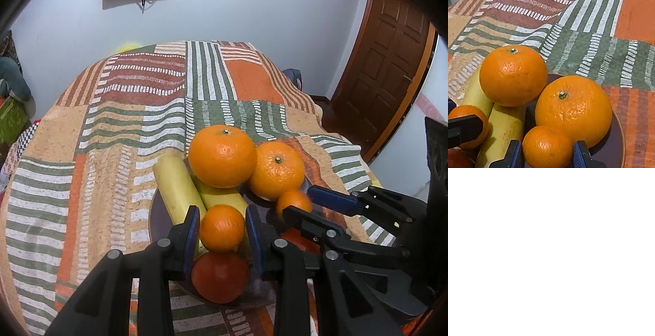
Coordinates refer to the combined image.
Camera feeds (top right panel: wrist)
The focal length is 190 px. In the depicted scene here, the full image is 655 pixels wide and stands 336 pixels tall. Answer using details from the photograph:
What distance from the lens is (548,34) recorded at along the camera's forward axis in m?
0.311

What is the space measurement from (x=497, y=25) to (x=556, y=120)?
0.897 ft

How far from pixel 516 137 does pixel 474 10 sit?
13.75 inches

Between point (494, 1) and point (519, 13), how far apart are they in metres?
0.083

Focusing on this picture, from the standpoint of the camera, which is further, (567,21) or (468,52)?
(567,21)

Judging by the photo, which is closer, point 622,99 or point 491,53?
point 491,53

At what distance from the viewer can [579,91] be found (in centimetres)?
14.9

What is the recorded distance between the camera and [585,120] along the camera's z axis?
0.453ft

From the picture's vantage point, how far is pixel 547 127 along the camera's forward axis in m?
0.122

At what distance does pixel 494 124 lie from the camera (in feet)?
0.543

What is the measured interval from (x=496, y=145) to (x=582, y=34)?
0.808 feet

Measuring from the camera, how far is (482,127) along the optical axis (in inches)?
5.11

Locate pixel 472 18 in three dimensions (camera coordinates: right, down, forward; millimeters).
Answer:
(-173, -147, 374)

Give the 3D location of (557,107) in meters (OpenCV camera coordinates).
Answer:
(0.005, 0.018, 0.147)

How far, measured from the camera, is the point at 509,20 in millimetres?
356

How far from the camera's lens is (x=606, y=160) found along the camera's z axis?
0.476ft

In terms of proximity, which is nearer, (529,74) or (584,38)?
(529,74)
